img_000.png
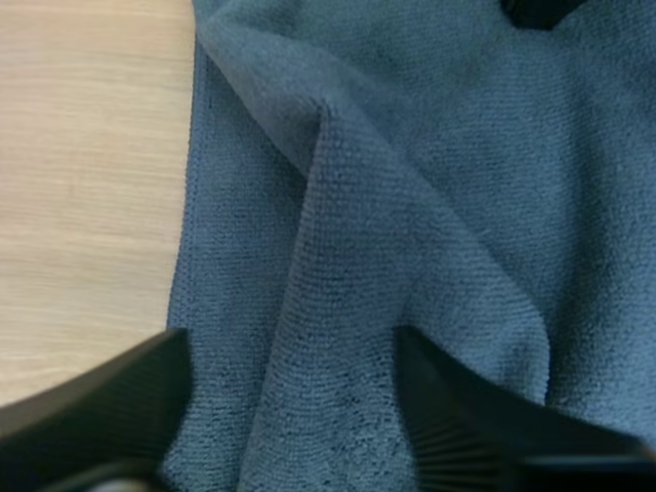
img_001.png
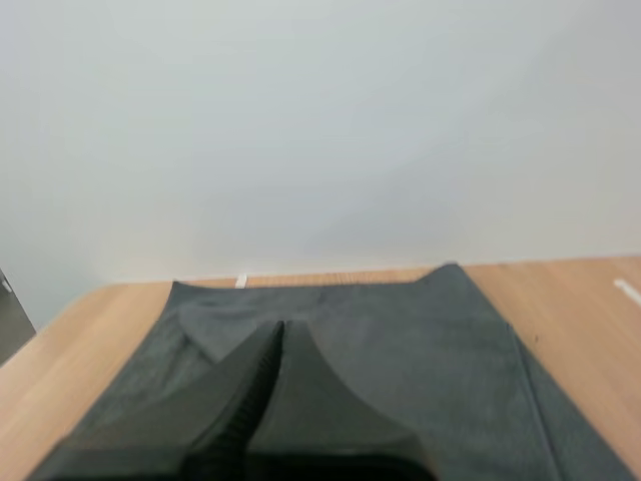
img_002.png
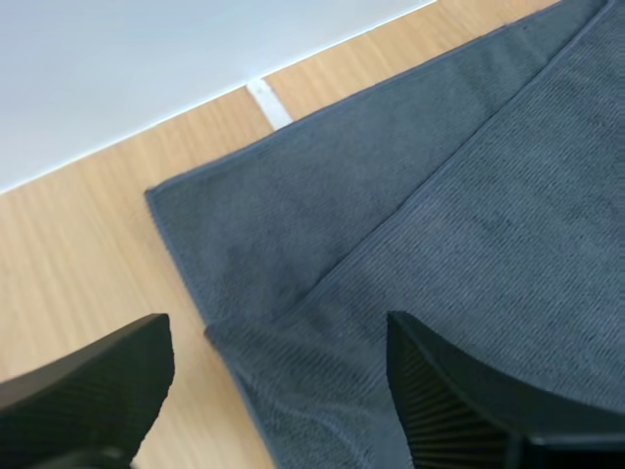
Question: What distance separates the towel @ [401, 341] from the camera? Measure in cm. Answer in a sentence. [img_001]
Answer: The camera depth at the towel @ [401, 341] is 37.6 cm.

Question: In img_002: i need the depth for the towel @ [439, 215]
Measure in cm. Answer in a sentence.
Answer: The towel @ [439, 215] appears at a camera distance of 19.2 cm.

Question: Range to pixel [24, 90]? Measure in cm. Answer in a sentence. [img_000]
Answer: Pixel [24, 90] has a depth from the camera of 16.7 cm.

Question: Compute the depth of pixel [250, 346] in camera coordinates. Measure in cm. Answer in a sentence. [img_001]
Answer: The distance from the camera to pixel [250, 346] is 9.7 cm.

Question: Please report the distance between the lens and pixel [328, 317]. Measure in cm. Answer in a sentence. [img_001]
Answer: Along the camera's viewing axis, pixel [328, 317] is 42.3 cm out.

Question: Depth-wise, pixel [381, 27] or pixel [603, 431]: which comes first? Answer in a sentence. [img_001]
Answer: When pixel [381, 27] and pixel [603, 431] are compared by distance to the camera, the closer is pixel [603, 431].

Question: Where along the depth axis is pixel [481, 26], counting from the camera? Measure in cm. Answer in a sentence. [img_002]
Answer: From where the picture was taken, pixel [481, 26] is about 23.1 cm away.

